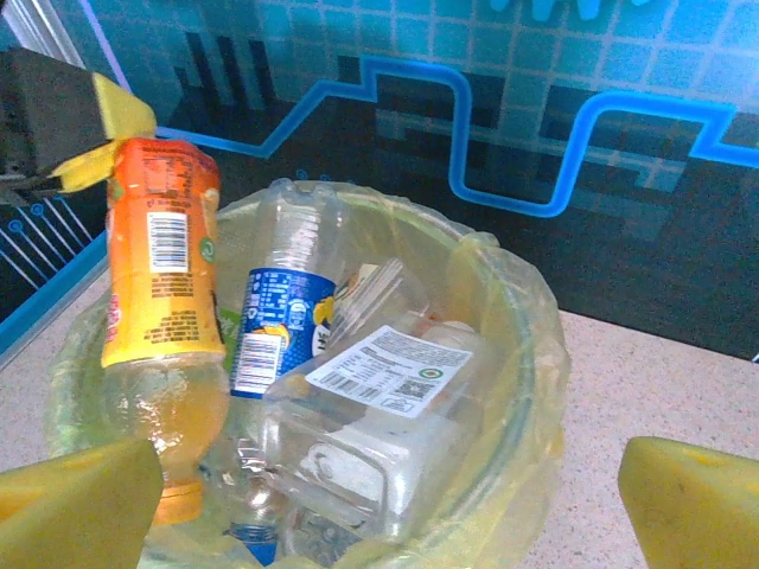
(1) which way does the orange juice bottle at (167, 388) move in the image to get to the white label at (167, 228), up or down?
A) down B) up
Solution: B)
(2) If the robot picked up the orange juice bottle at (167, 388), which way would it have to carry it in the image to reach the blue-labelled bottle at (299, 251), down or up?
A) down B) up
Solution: B)
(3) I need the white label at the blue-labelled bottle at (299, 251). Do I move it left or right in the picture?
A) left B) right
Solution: B)
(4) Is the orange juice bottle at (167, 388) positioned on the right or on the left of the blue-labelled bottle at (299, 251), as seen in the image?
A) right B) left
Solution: B)
